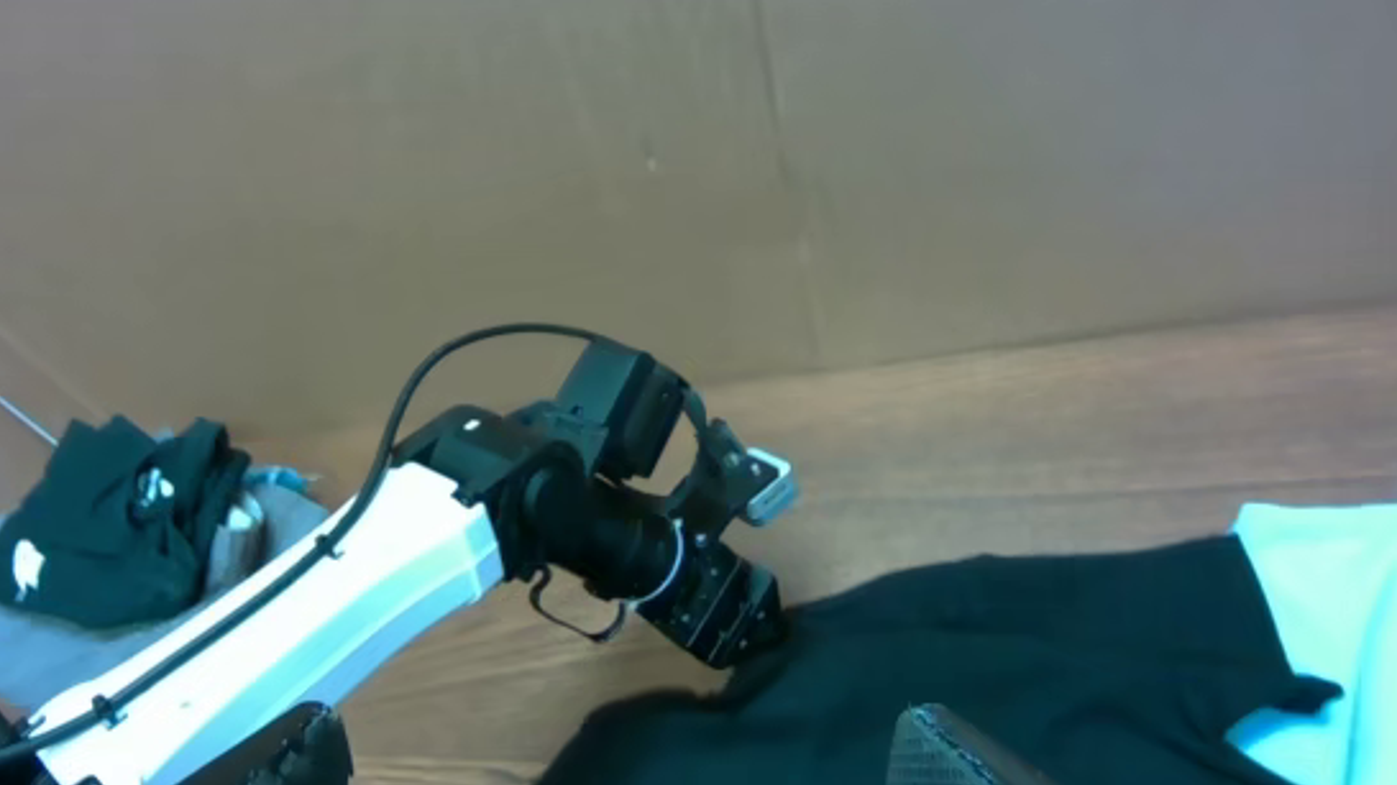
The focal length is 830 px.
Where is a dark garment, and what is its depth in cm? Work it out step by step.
Position in the image: (98, 551)
Edge pixels: (73, 623), (145, 432)
Size in pixels = √((145 − 73)² + (623 − 432)²) = 204 px
Physical size ≈ 16.9 cm
Distance = focal length × physical size ÷ size in pixels = 830 × 16.9 ÷ 204 = 68.8 cm
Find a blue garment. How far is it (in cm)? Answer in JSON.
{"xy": [1344, 561], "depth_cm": 51.9}
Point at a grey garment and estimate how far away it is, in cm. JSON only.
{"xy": [24, 653], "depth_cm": 66.4}
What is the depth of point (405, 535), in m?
0.35
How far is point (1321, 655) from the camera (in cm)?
49.0
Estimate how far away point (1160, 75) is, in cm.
55.1
